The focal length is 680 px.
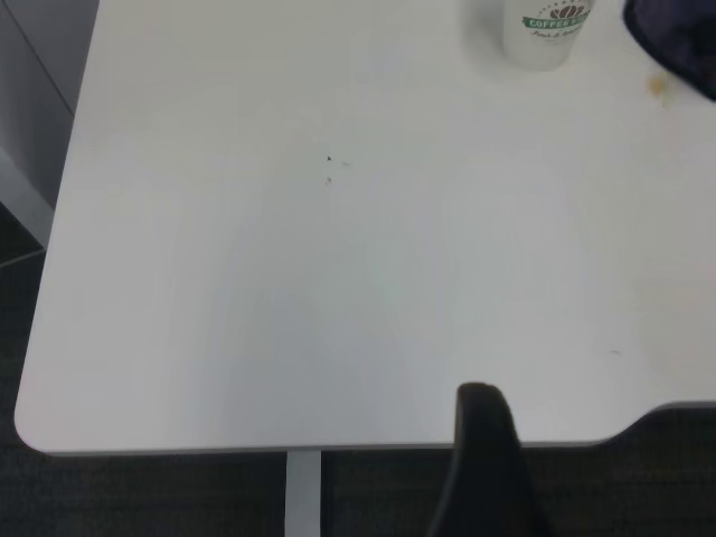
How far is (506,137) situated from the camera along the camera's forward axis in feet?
1.871

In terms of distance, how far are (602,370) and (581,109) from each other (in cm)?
22.9

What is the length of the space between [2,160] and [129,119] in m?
0.106

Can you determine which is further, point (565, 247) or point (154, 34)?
point (154, 34)

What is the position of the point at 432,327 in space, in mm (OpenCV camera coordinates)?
(49, 37, 501)

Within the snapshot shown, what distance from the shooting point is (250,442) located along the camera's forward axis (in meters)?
0.471

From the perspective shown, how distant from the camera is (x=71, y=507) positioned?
1215mm

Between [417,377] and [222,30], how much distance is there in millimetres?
371

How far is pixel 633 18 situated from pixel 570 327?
12.10 inches

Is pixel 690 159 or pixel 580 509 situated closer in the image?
pixel 690 159

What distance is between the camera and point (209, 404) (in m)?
0.483

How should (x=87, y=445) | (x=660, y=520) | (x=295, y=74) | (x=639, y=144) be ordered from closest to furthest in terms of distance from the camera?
(x=87, y=445), (x=639, y=144), (x=295, y=74), (x=660, y=520)

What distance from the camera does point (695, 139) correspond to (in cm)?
56.1

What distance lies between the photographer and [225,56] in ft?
2.028

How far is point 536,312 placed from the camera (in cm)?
50.3

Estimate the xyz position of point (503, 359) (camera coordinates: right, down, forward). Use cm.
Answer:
(9.8, 5.9, 48.8)

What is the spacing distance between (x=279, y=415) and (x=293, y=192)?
0.182 m

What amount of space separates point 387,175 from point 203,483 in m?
0.856

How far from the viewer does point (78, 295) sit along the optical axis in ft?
1.716

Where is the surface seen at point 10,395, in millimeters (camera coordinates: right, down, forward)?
(-671, 225, 1309)

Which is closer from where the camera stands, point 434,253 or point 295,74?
point 434,253

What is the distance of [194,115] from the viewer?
591mm

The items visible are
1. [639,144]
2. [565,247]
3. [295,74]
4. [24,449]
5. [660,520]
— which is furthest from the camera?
[24,449]
